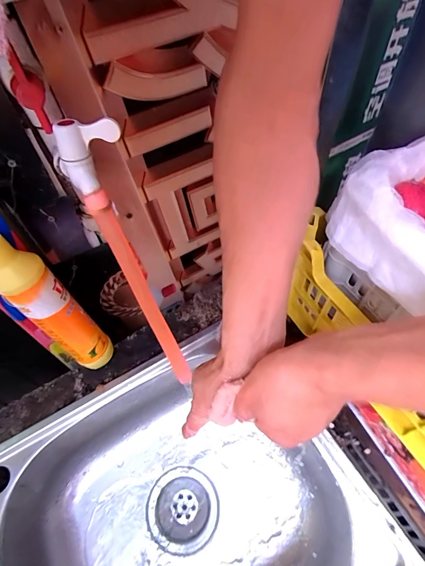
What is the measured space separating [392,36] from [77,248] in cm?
66.5

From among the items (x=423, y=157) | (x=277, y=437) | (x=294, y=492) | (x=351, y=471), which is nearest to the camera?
(x=277, y=437)

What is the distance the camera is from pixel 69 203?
402mm

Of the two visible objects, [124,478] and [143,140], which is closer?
[143,140]

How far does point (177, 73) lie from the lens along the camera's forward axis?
1.164ft

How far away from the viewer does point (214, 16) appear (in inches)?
12.96

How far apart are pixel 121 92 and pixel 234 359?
303mm

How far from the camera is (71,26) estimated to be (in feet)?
0.923

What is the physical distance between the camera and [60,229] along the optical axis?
0.411m

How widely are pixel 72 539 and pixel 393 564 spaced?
1.381ft

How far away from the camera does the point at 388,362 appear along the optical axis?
0.572 ft

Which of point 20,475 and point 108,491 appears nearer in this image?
point 20,475

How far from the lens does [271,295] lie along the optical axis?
28.3 cm

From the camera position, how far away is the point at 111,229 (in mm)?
321

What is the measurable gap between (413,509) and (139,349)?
407 millimetres

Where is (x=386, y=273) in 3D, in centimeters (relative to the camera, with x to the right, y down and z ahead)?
(14.4, -0.7, 26.2)

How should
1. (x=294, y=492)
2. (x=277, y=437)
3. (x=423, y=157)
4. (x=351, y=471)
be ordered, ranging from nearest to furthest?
(x=277, y=437) < (x=423, y=157) < (x=351, y=471) < (x=294, y=492)

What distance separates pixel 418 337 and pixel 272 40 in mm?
217

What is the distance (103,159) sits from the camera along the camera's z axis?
366 millimetres

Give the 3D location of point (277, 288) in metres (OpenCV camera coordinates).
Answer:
(0.058, 0.005, 0.283)

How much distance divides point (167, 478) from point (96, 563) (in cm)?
13.8

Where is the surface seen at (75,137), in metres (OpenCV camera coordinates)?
(-0.125, -0.132, 0.288)

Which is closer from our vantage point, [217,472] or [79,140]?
[79,140]
